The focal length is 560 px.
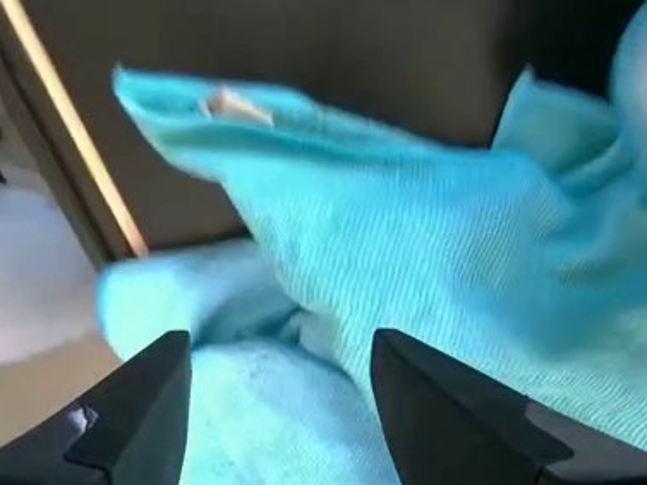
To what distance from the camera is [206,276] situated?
224 millimetres

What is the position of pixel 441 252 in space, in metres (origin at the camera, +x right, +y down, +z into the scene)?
(0.037, 0.003, 0.184)

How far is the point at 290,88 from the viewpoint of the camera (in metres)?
0.220

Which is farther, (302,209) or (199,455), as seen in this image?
(199,455)

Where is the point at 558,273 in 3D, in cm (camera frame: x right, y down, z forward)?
(7.3, 1.0, 18.9)

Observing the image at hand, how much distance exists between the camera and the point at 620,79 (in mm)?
162

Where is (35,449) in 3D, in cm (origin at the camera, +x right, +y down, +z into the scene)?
(-3.1, 2.2, 5.6)

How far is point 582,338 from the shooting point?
0.183 m

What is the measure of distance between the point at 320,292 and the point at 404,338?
0.085 m

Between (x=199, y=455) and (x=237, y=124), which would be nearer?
(x=237, y=124)

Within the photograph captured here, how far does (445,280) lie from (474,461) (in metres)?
0.110

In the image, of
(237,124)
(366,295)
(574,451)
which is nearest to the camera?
(574,451)

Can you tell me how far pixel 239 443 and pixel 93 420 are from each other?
0.167m

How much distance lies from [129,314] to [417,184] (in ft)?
0.409

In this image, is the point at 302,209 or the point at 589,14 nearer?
the point at 302,209

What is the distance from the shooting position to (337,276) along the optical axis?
185 millimetres

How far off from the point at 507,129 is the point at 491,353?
3.37 inches

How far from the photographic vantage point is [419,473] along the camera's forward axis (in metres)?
0.089

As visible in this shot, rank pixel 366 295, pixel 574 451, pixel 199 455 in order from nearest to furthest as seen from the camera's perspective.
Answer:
pixel 574 451
pixel 366 295
pixel 199 455

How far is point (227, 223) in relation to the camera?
23.5 cm

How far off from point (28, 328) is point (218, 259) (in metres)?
0.370

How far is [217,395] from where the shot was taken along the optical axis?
0.713ft

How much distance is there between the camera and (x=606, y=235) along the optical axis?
0.192m
